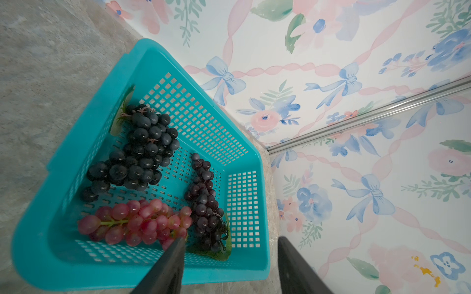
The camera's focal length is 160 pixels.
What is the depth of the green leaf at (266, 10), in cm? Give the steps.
True size ≈ 9.0 cm
Opposite edges: (250, 10), (291, 10)
Size in pixels = 291 - 250 = 41 px
Distance from the camera = focal length · true size / size in pixels = 160 · 9.0 / 41 = 35.1 cm
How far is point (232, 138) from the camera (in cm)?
37.7
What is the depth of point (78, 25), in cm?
25.3
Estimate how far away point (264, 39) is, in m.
0.407
